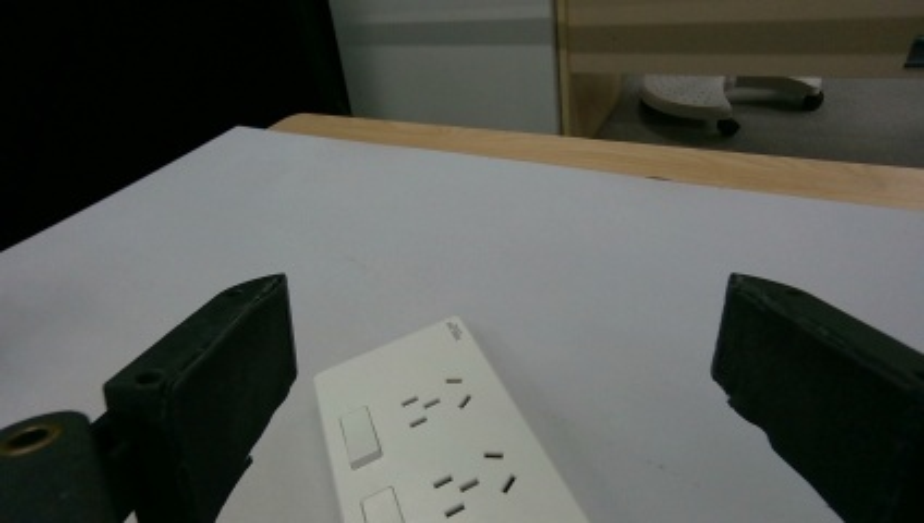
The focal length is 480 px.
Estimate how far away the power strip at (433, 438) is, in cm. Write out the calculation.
Actual span ≈ 8.5 cm
Endpoints: (331, 461), (521, 419)
Apparent span = sqrt((521 - 331)^2 + (461 - 419)^2) = 195 px
Distance from the camera = focal length * actual span / apparent span = 480 * 8.5 / 195 = 20.9 cm
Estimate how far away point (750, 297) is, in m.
0.083
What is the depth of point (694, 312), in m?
0.268
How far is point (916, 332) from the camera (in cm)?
23.4
